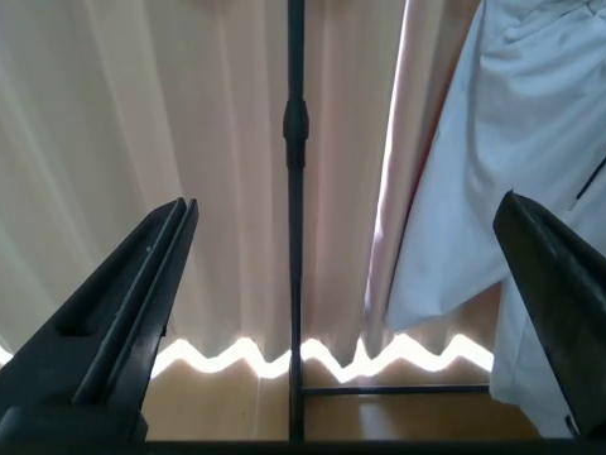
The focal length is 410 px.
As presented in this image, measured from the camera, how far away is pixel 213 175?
860 millimetres

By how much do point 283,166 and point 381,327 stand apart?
531 millimetres

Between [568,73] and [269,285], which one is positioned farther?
[269,285]

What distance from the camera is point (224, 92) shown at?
0.77 m

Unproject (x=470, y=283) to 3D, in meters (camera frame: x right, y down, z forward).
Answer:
(0.326, 0.109, 0.816)

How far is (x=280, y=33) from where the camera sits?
660 mm

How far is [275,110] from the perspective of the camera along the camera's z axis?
2.421 ft

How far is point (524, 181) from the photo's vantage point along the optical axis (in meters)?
0.66

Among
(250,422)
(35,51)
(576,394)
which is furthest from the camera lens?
(250,422)

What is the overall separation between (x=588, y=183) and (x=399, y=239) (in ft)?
1.26

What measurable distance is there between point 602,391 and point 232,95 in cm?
75.6

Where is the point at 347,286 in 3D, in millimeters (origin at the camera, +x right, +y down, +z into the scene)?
(108, 143, 1031)

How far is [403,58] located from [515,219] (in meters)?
0.59

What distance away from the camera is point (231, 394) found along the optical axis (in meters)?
1.16

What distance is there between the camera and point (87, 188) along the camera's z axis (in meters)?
0.87

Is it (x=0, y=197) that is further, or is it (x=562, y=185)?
(x=0, y=197)

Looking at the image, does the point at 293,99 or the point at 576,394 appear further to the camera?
the point at 293,99

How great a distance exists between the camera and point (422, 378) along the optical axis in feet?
3.88

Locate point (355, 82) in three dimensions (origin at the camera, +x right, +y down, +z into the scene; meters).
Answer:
(0.089, -0.249, 0.721)

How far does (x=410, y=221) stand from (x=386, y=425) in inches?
22.78

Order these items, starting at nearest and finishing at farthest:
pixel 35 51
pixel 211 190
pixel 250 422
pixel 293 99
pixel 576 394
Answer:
pixel 576 394
pixel 293 99
pixel 35 51
pixel 211 190
pixel 250 422

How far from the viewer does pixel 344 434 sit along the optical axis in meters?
1.07

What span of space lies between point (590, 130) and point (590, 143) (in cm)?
1.7
